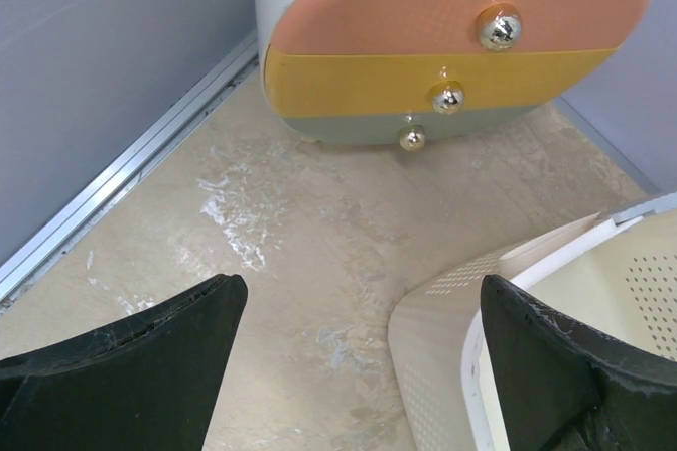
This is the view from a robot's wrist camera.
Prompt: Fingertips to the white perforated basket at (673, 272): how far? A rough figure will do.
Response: 323 mm

